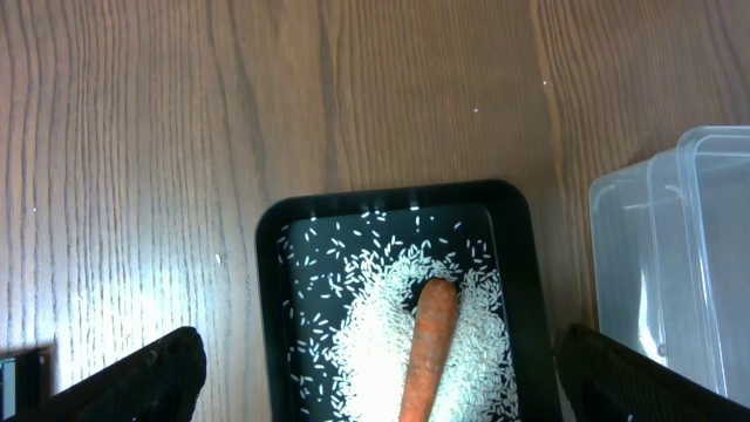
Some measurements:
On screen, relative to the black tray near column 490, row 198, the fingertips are lower.
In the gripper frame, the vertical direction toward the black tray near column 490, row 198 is down.
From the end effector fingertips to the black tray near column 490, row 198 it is 22.1 centimeters.
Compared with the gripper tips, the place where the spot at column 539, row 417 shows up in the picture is lower.
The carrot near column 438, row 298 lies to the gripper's right.
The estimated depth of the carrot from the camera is 26.4 centimeters.
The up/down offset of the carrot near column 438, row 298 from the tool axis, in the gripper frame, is 9.8 centimeters down.
